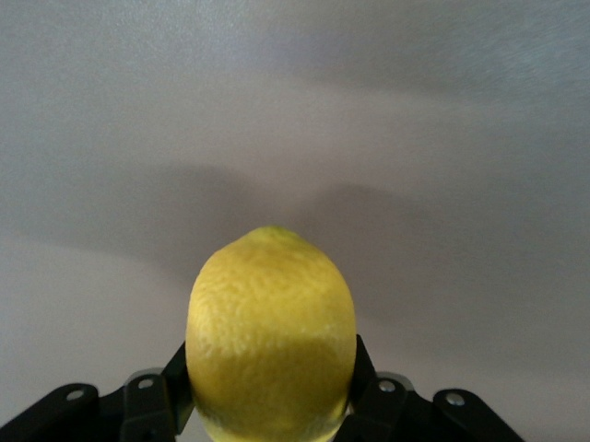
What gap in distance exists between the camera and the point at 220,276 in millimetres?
117

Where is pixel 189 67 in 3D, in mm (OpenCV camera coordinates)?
(-49, -72, 162)

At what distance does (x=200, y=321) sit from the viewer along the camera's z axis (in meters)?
0.11

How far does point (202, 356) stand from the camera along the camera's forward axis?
0.367ft

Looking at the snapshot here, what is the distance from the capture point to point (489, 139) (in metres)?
0.17

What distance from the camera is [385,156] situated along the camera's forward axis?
0.580ft

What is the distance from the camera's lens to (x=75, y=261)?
0.731 feet

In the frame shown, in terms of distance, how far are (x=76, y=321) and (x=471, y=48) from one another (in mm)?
289

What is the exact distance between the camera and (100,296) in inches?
9.30

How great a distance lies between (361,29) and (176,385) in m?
0.16

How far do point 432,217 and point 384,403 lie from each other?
11.5 cm

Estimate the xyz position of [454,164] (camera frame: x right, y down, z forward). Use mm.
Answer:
(77, -30, 177)

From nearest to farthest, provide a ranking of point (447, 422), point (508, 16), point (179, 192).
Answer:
point (447, 422) → point (508, 16) → point (179, 192)

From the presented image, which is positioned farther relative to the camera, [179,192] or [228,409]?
[179,192]

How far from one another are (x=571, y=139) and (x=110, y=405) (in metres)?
0.22

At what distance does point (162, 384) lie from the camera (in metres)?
0.11

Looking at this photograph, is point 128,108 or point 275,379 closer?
point 275,379
